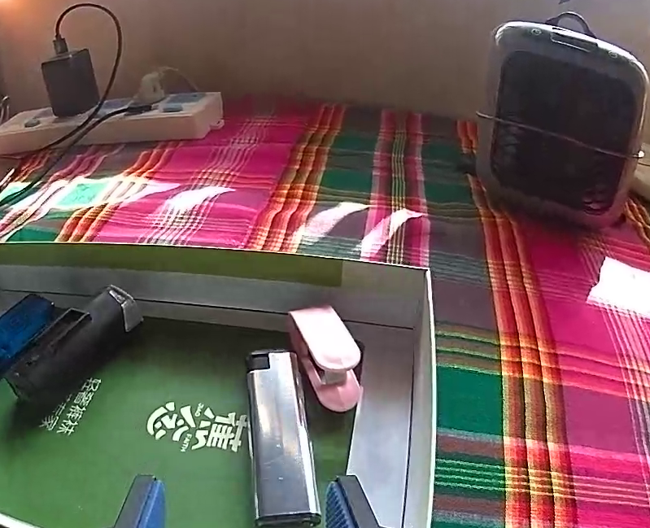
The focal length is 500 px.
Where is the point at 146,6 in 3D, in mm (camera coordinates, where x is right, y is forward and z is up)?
(-189, 506, 311)

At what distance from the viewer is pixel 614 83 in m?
0.275

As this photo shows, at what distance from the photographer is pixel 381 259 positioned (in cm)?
28.9

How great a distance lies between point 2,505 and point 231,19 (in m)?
0.512

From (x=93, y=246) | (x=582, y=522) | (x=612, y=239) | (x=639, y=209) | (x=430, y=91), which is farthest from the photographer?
(x=430, y=91)

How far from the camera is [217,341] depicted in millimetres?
224

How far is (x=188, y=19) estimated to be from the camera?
1.670 ft

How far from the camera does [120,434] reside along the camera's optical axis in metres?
0.179

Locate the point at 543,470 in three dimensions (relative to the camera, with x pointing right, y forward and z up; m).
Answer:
(0.090, 0.175, -0.077)

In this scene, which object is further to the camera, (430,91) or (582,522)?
(430,91)

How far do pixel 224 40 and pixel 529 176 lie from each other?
1.185ft

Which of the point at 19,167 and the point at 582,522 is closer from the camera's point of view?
the point at 582,522

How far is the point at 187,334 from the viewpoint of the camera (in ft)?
0.747

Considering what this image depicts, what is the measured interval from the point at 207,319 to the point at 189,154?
216 mm

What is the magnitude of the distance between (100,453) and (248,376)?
0.222ft

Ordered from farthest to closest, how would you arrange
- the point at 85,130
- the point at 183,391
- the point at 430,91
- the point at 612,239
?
the point at 430,91 → the point at 85,130 → the point at 612,239 → the point at 183,391

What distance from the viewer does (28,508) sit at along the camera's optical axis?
0.481 ft

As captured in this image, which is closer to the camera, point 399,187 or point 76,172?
point 399,187

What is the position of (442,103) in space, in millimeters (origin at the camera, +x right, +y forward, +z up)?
(129, 509, 174)

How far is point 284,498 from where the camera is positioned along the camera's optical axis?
0.495ft

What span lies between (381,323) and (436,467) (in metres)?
0.077

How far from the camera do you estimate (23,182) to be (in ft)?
1.299

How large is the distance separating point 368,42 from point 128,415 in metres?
0.444
